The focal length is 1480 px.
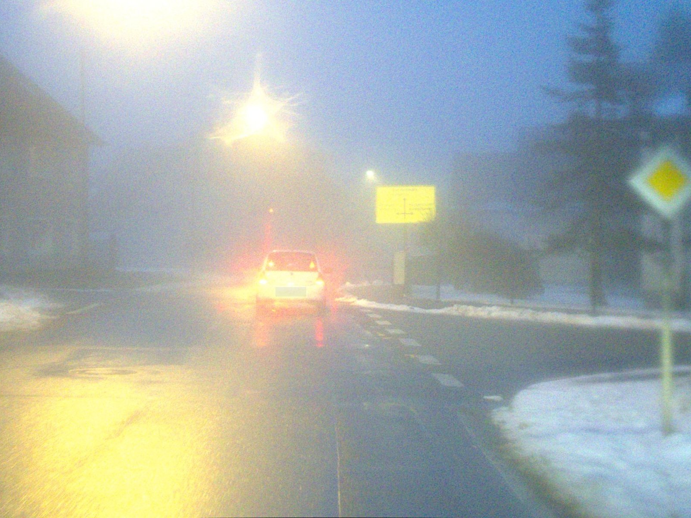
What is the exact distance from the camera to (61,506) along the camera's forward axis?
8.54 m

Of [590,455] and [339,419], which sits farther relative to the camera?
[339,419]

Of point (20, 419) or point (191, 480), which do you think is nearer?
point (191, 480)

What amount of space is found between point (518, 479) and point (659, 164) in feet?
8.57

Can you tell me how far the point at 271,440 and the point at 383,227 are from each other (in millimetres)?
56858

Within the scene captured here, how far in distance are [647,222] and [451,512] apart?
128 inches

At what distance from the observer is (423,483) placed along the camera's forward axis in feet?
31.0

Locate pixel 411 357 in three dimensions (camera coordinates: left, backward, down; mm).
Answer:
(-3036, -68358, 4520)

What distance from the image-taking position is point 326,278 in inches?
1284

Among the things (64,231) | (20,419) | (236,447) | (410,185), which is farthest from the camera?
(410,185)

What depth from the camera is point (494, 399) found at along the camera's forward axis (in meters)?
15.9

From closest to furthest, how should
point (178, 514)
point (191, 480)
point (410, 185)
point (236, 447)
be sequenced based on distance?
1. point (178, 514)
2. point (191, 480)
3. point (236, 447)
4. point (410, 185)

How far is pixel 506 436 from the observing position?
40.3ft

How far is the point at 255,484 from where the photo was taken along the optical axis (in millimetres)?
9263

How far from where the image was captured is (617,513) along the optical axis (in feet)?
27.7

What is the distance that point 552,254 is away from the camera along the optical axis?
10.9 metres

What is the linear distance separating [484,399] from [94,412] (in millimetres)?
4549

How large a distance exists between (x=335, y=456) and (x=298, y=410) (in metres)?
2.92

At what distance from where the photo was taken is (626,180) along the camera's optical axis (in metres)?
10.8

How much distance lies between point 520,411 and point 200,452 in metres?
4.23

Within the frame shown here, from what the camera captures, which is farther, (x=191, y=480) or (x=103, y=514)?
(x=191, y=480)

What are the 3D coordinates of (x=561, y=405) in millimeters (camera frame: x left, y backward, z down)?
(-2034, -14006, 1377)

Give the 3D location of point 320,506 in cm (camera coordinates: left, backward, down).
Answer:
(14, -867, 144)
